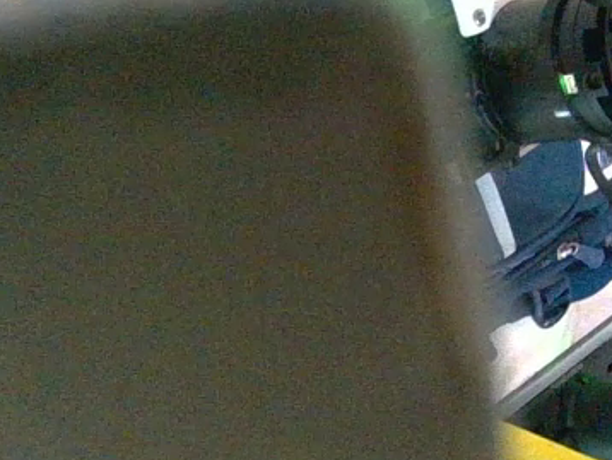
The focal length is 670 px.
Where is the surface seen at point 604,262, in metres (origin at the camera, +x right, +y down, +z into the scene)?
(0.208, 0.023, 0.461)

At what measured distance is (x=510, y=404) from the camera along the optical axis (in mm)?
486

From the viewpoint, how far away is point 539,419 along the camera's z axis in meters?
0.500

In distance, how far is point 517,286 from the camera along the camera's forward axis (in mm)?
407

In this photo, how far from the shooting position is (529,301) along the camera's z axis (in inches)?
17.01

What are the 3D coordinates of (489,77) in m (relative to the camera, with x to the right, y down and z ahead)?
(0.070, -0.058, 0.249)

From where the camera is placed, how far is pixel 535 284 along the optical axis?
0.417 m

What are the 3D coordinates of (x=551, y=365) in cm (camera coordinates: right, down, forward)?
(18.8, 10.3, 51.6)

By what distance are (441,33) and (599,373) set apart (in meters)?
0.395

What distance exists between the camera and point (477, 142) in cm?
26.2

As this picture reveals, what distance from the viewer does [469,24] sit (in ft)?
0.821

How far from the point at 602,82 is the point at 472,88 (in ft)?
0.180

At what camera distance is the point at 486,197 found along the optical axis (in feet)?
1.193

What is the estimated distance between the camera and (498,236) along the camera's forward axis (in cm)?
37.4

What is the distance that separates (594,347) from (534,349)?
0.080 meters
